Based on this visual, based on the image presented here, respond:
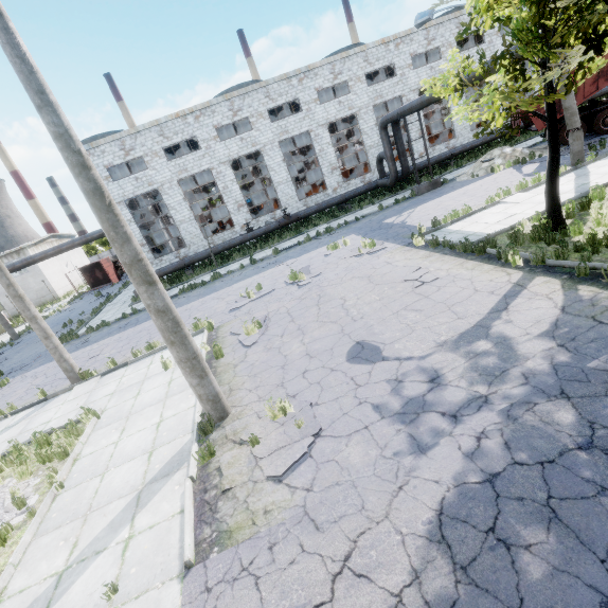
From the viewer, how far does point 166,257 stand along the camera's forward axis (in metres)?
29.2

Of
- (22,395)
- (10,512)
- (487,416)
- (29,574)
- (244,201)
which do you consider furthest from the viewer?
(244,201)

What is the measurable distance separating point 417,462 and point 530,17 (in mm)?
8111

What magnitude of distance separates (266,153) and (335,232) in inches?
500

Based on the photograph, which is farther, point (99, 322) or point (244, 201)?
point (244, 201)

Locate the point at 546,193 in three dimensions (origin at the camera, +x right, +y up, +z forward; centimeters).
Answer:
(673, 308, 948)

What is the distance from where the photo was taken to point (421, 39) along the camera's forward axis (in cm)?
2931

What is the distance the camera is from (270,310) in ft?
40.1

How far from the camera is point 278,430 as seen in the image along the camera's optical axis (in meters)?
6.17

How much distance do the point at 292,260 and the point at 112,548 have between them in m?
14.6

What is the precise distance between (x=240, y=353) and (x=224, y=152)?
2342 centimetres

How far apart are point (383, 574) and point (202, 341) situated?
29.8 ft

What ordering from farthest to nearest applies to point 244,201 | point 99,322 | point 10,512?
point 244,201 → point 99,322 → point 10,512

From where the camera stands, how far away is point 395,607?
128 inches

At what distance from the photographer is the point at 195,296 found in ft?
62.0

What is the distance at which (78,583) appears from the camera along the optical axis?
4.74 meters

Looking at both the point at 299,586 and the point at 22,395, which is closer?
the point at 299,586

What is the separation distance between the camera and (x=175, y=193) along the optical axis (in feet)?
91.8

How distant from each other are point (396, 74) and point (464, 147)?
8.86 m

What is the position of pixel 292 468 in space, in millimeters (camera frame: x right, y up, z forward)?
(-176, -2562, 5249)

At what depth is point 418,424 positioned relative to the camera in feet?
17.0

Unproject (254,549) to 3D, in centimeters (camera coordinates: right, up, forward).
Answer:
(-63, -312, 428)

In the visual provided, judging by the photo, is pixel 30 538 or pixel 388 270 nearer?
pixel 30 538
